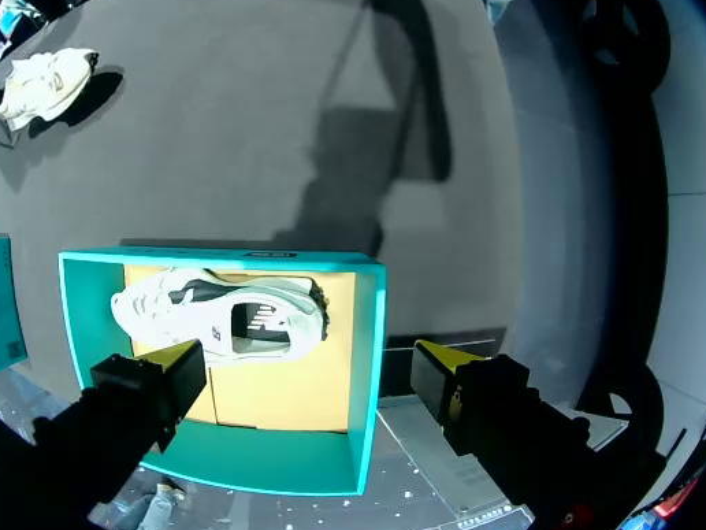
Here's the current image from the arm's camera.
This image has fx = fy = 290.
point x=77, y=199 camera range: 32 cm.
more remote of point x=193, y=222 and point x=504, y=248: Point x=504, y=248.
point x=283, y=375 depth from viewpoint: 39 cm.
